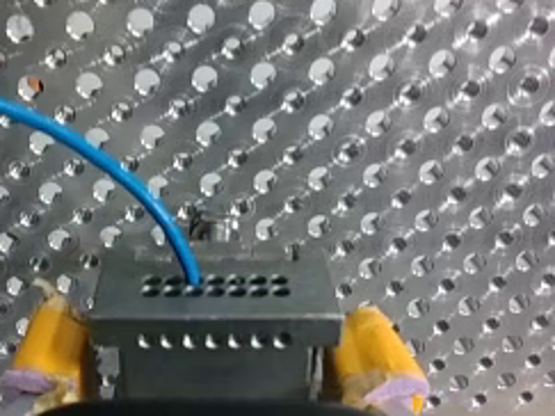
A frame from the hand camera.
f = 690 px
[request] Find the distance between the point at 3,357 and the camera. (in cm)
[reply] Somewhere near 28.0 cm.
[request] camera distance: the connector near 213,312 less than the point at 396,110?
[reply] yes
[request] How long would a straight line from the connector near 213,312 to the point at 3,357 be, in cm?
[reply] Around 20.2 cm.
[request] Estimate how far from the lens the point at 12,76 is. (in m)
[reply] Approximately 0.229 m.
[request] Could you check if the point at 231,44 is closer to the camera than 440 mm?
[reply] yes
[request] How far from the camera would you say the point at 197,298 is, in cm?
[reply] Approximately 11.7 cm.
